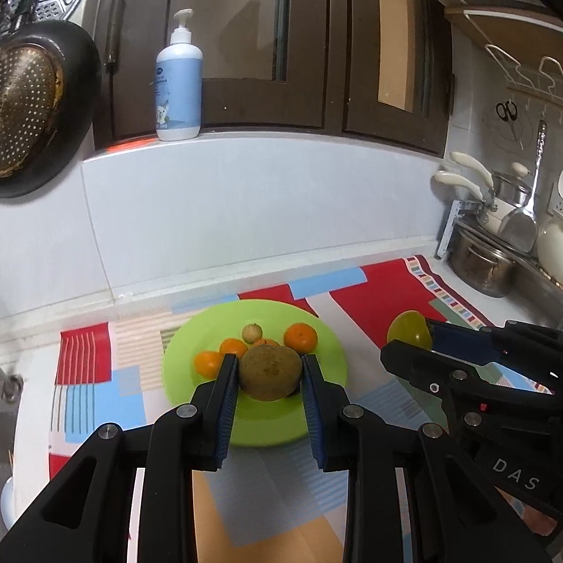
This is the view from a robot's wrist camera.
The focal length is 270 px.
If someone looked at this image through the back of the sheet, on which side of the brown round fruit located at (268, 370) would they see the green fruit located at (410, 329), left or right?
Left
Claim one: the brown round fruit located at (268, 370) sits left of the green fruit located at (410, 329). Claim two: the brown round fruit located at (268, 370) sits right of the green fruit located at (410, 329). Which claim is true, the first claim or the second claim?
The first claim
